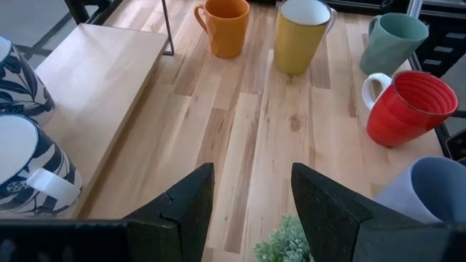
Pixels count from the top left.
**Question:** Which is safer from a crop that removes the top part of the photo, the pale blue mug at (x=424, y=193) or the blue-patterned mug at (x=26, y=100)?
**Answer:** the pale blue mug

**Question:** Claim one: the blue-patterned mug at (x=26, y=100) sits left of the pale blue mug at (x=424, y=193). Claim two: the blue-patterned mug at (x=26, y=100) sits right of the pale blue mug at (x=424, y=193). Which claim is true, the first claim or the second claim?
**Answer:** the first claim

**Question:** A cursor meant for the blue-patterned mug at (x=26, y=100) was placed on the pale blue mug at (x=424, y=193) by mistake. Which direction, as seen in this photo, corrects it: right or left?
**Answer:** left

